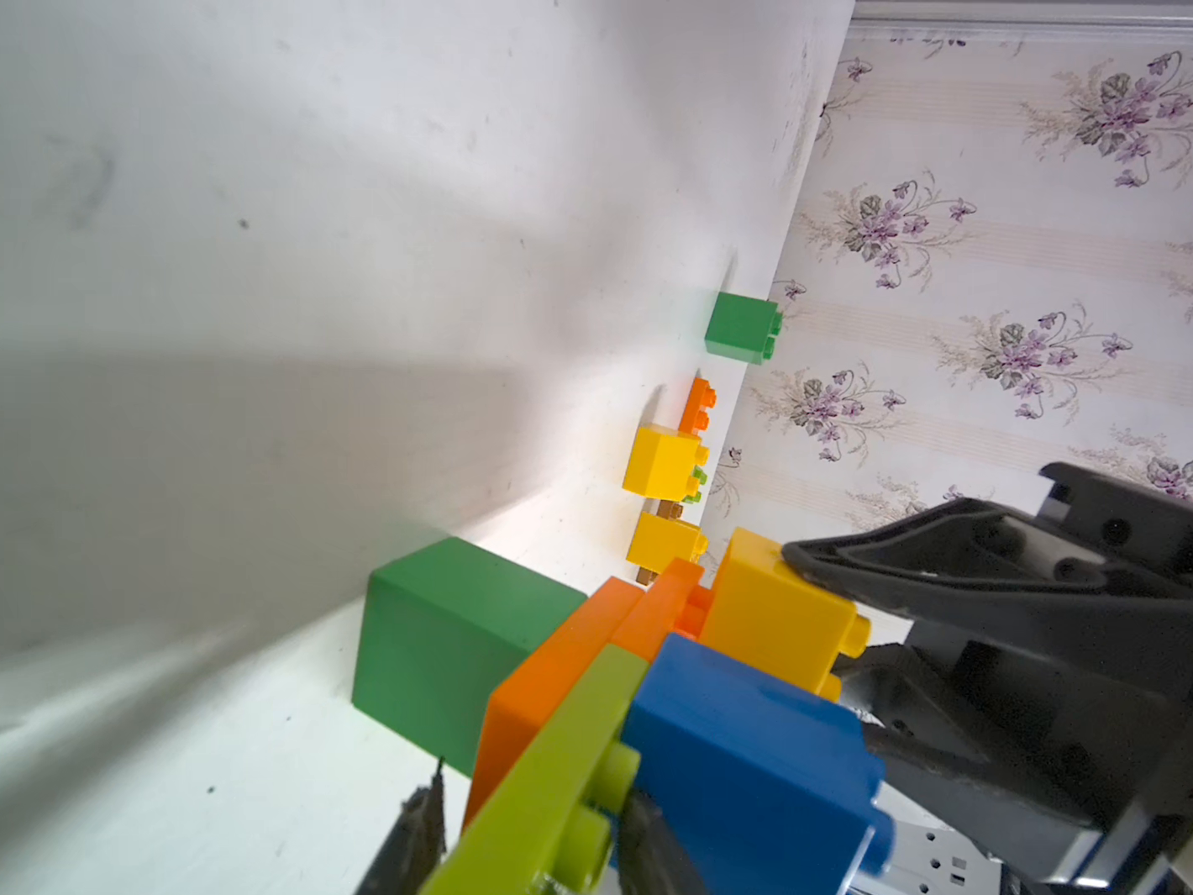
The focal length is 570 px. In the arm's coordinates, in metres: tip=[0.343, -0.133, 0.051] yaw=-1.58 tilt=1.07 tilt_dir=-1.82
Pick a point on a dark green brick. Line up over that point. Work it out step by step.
Dark green brick: pixel (443, 646)
Where the gripper would land: (320, 685)
Error right in the image ~ 0.017 m
Error up in the image ~ 0.005 m
Image right, in the arm's axes = (cos(yaw), sin(yaw)) = (cos(-1.58), sin(-1.58)) = (-0.009, -1.000)
Image up, in the arm's axes = (-sin(yaw), cos(yaw)) = (1.000, -0.009)
Move = error right * image right + error up * image up = 0.017 * (-0.009, -1.000) + 0.005 * (1.000, -0.009) = (0.005, -0.017) m
Goal = tip + move = (0.343, -0.133) + (0.005, -0.017) = (0.348, -0.150) m
Distance to move = sqrt(0.005**2 + (-0.017)**2) = 0.018 m
Lined up before the move (within 0.02 m)? 0.018 < 0.02, so yes
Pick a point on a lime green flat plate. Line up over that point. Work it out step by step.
Lime green flat plate: pixel (522, 873)
Where the gripper would land: (320, 685)
Error right in the image ~ -0.016 m (measured in the arm's xy plane; from this camera angle, the point appears right of the landing spot)
Error up in the image ~ 0.031 m (measured in the arm's xy plane; from this camera angle, the point appears below the landing spot)
Image right, in the arm's axes = (cos(yaw), sin(yaw)) = (cos(-1.58), sin(-1.58)) = (-0.009, -1.000)
Image up, in the arm's axes = (-sin(yaw), cos(yaw)) = (1.000, -0.009)
Move = error right * image right + error up * image up = -0.016 * (-0.009, -1.000) + 0.031 * (1.000, -0.009) = (0.031, 0.016) m
Goal = tip + move = (0.343, -0.133) + (0.031, 0.016) = (0.374, -0.117) m
Distance to move = sqrt(0.031**2 + 0.016**2) = 0.035 m
Lined up before the move (within 0.02 m)? 0.035 >= 0.02, so no
